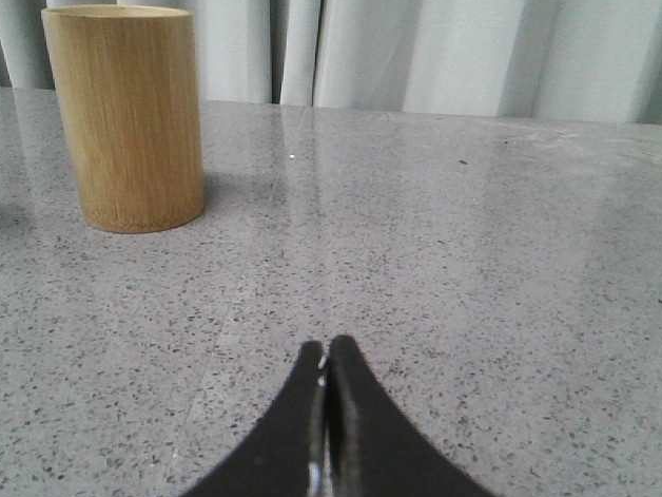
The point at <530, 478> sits 18.4cm from the camera.
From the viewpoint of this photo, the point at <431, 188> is 42.5cm away.
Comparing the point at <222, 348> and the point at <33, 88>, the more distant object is the point at <33, 88>.
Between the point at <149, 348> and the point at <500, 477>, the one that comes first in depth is the point at <500, 477>.
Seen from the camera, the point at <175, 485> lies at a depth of 17.4cm.
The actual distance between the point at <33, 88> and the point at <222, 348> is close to 60.4cm.
